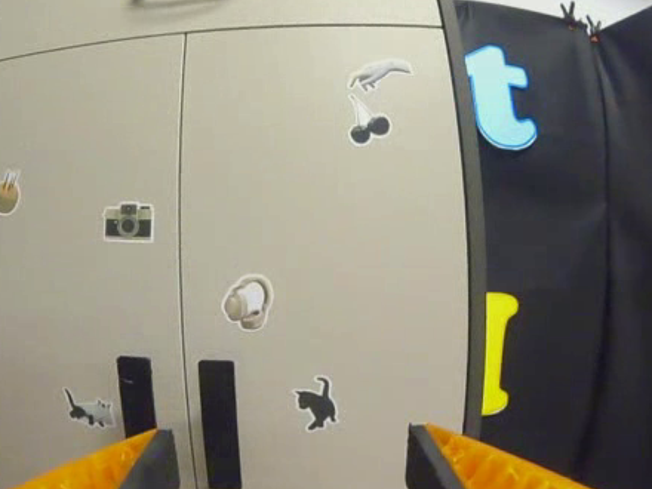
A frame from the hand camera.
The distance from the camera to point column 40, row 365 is 434 millimeters.
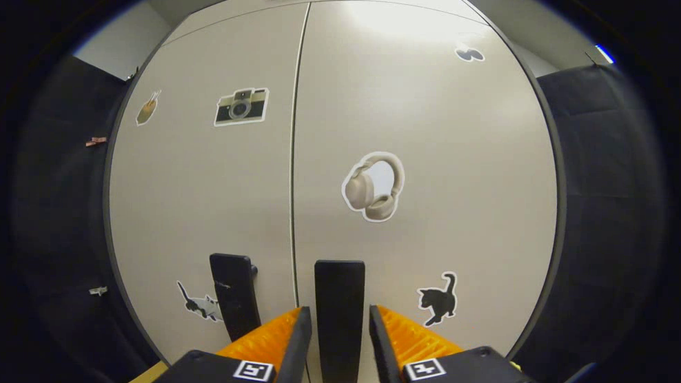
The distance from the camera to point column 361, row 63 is 185 millimeters.
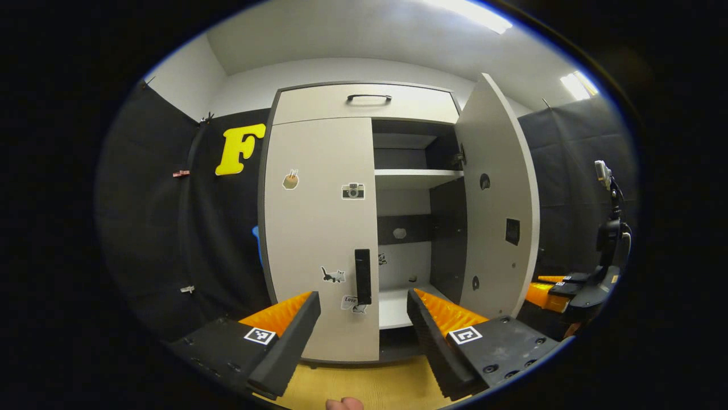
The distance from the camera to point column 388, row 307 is 510 millimeters.
